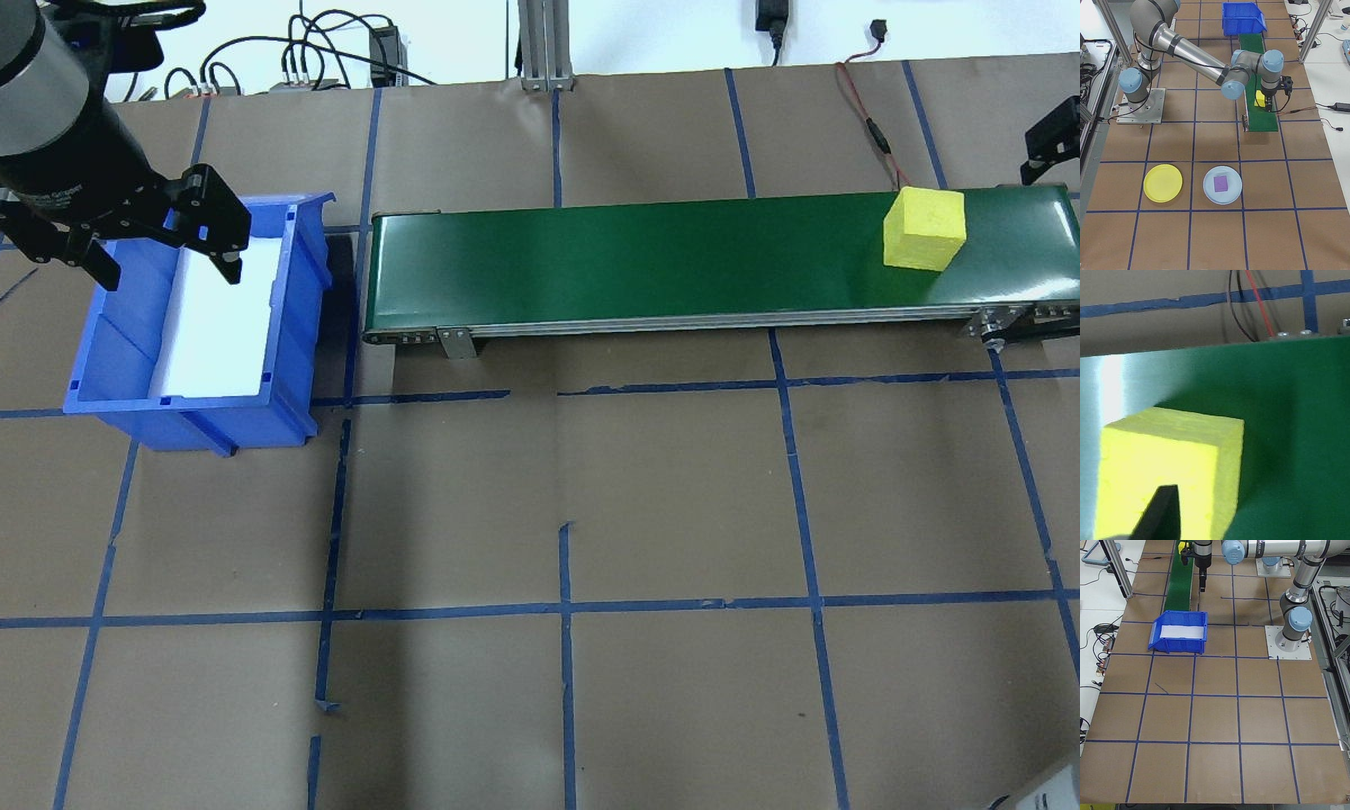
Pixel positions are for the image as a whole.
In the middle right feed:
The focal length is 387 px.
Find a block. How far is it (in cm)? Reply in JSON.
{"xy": [1169, 476], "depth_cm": 19.2}
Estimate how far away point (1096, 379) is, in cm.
25.3
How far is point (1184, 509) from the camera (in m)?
0.191
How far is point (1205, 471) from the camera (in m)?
0.190
